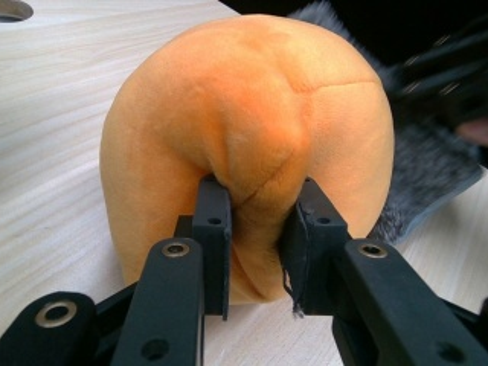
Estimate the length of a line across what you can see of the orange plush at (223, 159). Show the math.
True size ≈ 9.7 cm
Edge pixels: (101, 159), (391, 159)
Size in pixels = 391 - 101 = 290 px
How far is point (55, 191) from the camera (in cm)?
18.1
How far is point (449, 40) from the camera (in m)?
0.207
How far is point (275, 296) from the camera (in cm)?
10.7
